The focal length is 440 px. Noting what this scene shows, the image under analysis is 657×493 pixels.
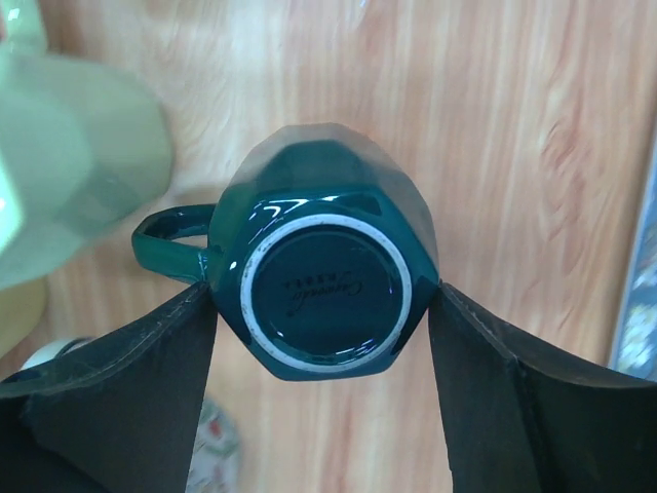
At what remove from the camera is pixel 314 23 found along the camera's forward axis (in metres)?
0.198

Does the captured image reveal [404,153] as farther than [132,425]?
Yes

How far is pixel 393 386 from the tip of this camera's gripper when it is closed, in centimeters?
13.7

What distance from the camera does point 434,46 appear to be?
204mm

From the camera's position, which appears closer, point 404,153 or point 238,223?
point 238,223

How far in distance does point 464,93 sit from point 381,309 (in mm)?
138

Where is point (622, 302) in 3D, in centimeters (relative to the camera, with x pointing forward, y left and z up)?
(24.8, -16.5, -3.1)

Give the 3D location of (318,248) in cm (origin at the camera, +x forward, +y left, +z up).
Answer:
(11.4, 0.3, 0.0)

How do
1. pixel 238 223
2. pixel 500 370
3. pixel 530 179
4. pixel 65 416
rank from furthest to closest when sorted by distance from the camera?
1. pixel 530 179
2. pixel 238 223
3. pixel 500 370
4. pixel 65 416

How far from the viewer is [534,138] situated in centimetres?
22.0

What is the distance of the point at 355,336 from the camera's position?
0.398 feet

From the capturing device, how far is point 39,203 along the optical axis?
0.384ft

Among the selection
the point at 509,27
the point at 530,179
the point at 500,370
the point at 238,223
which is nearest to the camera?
the point at 500,370

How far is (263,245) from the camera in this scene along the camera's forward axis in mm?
114

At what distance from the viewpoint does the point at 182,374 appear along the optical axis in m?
0.118

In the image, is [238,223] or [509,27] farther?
[509,27]

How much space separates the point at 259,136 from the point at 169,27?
2.43 inches

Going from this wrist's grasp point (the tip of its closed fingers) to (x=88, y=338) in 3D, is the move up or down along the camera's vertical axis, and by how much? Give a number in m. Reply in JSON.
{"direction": "down", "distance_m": 0.033}

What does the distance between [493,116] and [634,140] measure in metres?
0.075

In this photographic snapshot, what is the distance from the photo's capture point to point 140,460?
92 mm

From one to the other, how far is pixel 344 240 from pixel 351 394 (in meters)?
0.171

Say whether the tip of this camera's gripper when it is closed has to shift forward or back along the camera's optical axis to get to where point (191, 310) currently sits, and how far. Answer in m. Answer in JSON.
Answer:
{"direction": "back", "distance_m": 0.024}

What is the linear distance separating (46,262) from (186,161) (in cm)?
9.3

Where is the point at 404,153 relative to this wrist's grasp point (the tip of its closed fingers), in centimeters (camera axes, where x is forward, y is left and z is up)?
(6.9, -4.7, 6.3)

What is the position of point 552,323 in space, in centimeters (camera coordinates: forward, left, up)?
(25.3, -12.8, -4.4)

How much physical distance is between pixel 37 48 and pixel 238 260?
0.142m

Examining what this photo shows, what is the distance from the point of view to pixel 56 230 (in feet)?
0.420
